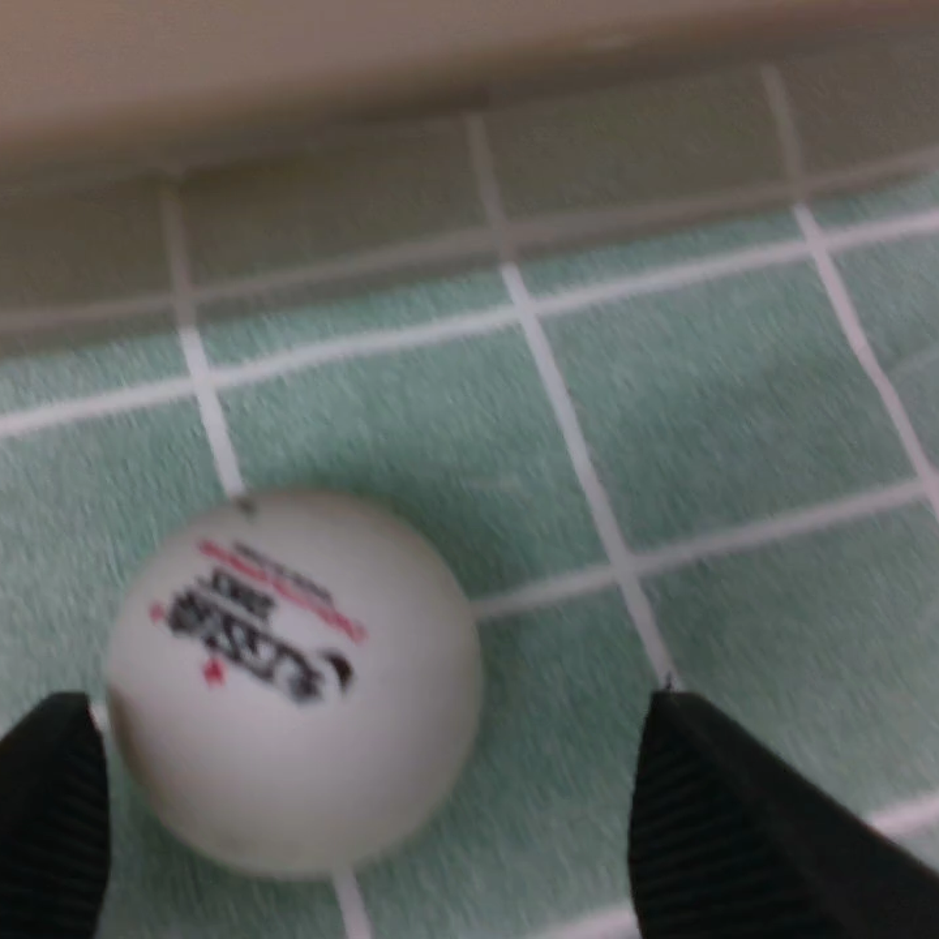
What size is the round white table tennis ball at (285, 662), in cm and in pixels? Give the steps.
True size ≈ 3.8 cm
Endpoints: (201, 517), (392, 846)
Size in the image = sqrt((392 - 201)^2 + (846 - 517)^2) = 380 px
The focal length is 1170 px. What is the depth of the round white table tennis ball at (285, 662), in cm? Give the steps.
Distance = focal length * true size / size in the image = 1170 * 3.8 / 380 = 11.7 cm
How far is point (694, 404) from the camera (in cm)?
17.2
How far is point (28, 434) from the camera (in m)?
0.155
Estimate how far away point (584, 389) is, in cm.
17.1
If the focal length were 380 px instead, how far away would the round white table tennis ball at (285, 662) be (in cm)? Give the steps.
Distance = focal length * true size / size in the image = 380 * 3.8 / 380 = 3.8 cm
